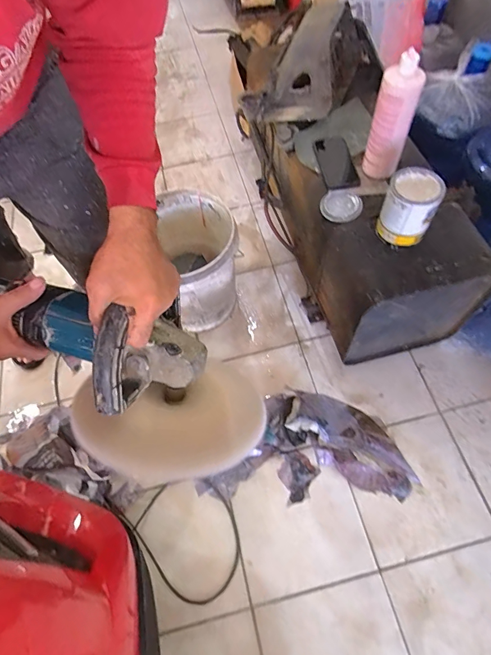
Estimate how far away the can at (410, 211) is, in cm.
78.1
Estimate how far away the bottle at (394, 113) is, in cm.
82.9
